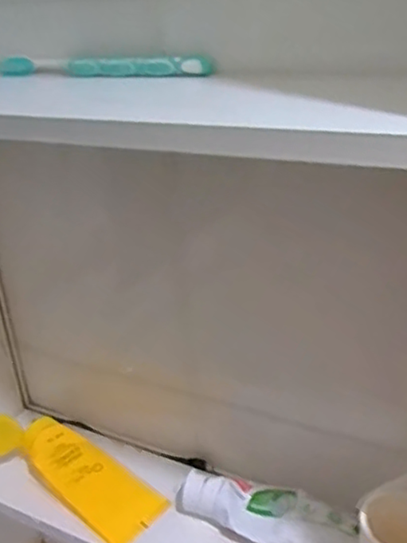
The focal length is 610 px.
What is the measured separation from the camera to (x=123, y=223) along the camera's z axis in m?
0.703

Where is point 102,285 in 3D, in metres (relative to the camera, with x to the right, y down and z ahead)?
(-0.118, 0.016, 0.712)

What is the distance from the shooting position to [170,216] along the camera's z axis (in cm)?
70.7

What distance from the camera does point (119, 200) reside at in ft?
2.258

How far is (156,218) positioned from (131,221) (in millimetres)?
30

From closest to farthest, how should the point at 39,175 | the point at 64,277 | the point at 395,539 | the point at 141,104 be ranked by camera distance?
the point at 395,539
the point at 141,104
the point at 39,175
the point at 64,277

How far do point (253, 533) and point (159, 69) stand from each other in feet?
1.187

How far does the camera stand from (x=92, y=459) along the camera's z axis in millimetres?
588

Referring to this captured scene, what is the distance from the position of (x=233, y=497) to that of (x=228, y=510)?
13 mm

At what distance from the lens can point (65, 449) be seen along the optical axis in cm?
59.5

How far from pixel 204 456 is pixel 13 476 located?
0.660 feet

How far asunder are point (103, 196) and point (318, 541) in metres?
0.403

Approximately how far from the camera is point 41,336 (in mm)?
699

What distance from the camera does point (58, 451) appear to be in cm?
59.2

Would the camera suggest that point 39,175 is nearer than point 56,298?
Yes

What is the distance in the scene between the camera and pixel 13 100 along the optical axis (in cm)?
43.4

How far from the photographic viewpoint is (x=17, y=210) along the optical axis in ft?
2.069

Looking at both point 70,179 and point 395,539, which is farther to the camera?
point 70,179

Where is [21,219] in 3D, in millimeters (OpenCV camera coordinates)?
(-192, -55, 639)

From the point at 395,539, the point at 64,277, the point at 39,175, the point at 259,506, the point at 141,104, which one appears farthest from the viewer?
the point at 64,277

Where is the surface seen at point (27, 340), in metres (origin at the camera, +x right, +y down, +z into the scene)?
(-0.198, 0.077, 0.693)

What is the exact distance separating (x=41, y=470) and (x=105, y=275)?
223mm

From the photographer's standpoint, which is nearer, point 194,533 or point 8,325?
point 194,533
